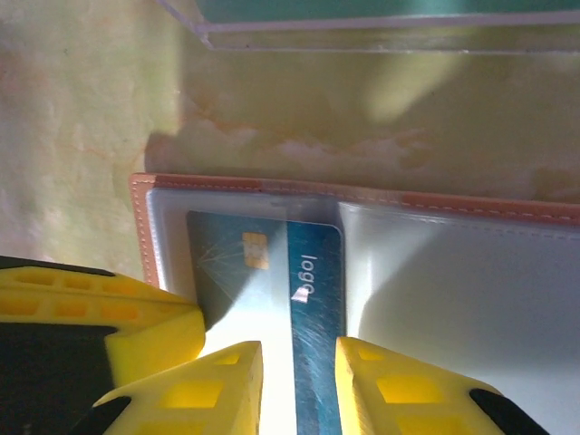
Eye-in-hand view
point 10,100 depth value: 16.8 cm
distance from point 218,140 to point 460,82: 7.1 cm
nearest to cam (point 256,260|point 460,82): point 460,82
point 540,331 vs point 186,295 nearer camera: point 540,331
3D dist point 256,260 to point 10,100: 15.5 cm
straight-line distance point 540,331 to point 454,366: 2.4 cm
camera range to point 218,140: 11.3 cm
